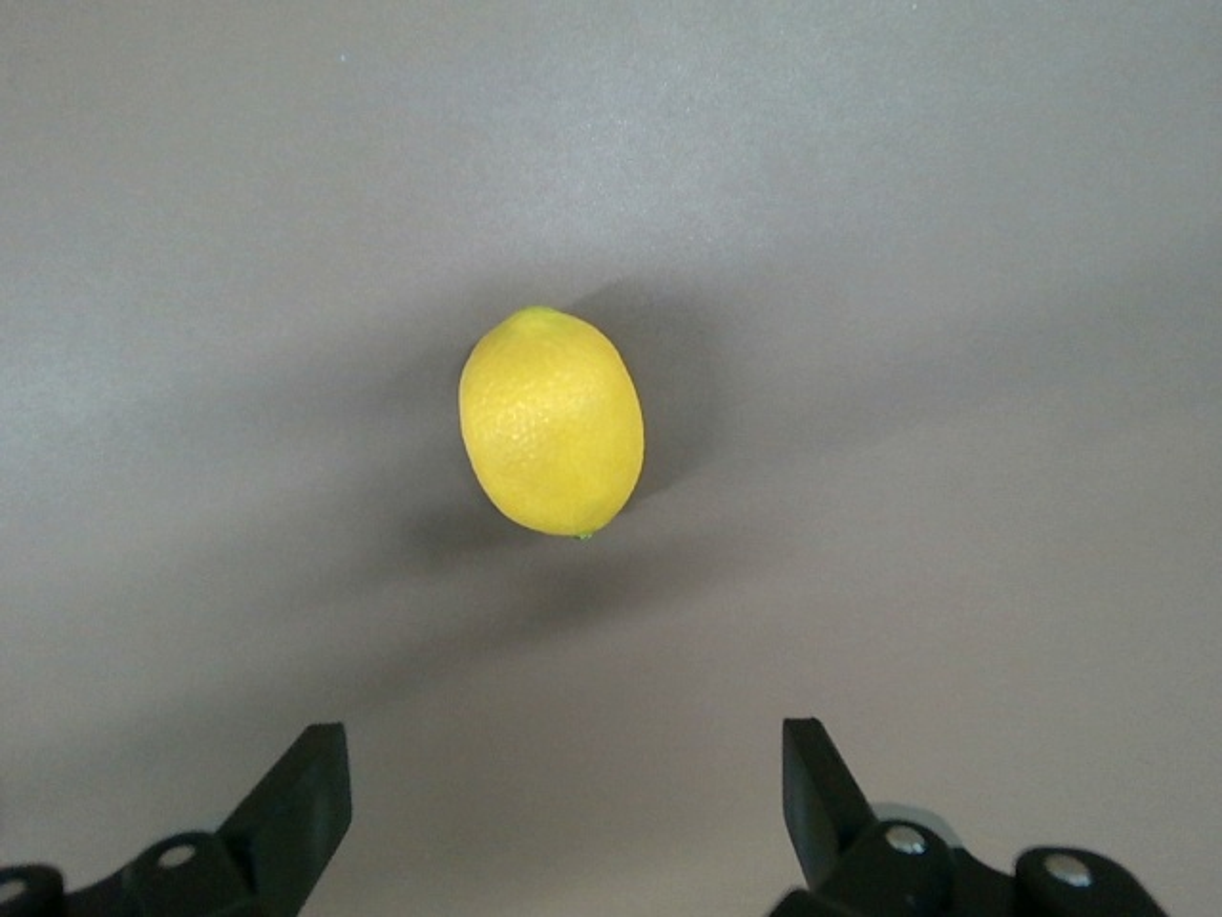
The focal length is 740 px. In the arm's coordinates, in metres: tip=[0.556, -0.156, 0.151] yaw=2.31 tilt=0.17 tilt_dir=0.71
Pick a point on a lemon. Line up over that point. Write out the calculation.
Lemon: at (548, 405)
Spot straight below the gripper: (585, 535)
Offset right in the picture ~ -0.011 m
Offset up in the picture ~ 0.050 m
Picture right, in the arm's axes = (cos(yaw), sin(yaw)) = (cos(2.31), sin(2.31)) = (-0.674, 0.739)
Picture up, in the arm's axes = (-sin(yaw), cos(yaw)) = (-0.739, -0.674)
Move = offset right * picture right + offset up * picture up = -0.011 * (-0.674, 0.739) + 0.050 * (-0.739, -0.674) = (-0.030, -0.042) m
Target = tip + move = (0.556, -0.156) + (-0.030, -0.042) = (0.526, -0.198) m
Distance to move = sqrt((-0.030)**2 + (-0.042)**2) = 0.052 m
Lined up before the move (within 0.02 m)? 0.052 >= 0.02, so no
